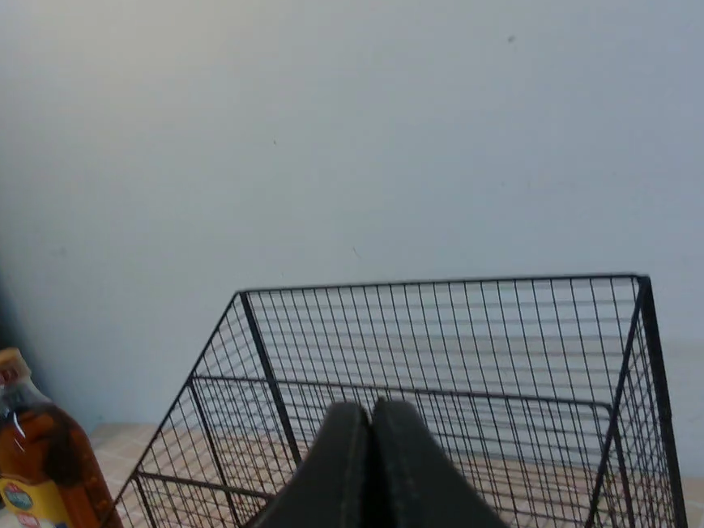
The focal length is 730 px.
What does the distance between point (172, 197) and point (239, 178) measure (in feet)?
0.321

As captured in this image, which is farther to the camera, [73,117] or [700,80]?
[73,117]

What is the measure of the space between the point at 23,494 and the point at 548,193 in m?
0.449

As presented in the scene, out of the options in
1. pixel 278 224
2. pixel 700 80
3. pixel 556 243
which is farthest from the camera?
pixel 278 224

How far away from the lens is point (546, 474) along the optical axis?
66.1cm

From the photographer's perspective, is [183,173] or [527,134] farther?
[183,173]

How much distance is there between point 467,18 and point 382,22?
72 mm

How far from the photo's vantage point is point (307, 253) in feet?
2.408

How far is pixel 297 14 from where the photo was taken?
2.070 ft

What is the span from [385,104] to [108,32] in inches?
12.25

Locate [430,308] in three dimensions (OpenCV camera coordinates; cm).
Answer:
(7.3, 4.2, 68.8)

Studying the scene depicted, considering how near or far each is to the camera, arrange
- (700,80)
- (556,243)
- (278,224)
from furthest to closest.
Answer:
(278,224)
(556,243)
(700,80)

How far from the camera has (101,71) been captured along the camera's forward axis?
0.764m

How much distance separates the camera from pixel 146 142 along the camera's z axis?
77.5cm

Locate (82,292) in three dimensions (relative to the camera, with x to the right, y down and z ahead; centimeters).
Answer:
(-34.6, 3.7, 93.4)

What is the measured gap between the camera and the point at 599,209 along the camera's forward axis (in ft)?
1.901

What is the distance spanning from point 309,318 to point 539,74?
34.0 centimetres

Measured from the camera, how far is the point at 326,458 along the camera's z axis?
95mm

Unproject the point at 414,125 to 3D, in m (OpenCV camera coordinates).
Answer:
(0.053, -0.118, 0.623)

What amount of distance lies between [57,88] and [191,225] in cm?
21.5

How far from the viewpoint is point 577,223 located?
23.34 inches

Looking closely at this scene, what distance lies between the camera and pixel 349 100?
64.2 centimetres

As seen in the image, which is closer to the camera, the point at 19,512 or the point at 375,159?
the point at 19,512
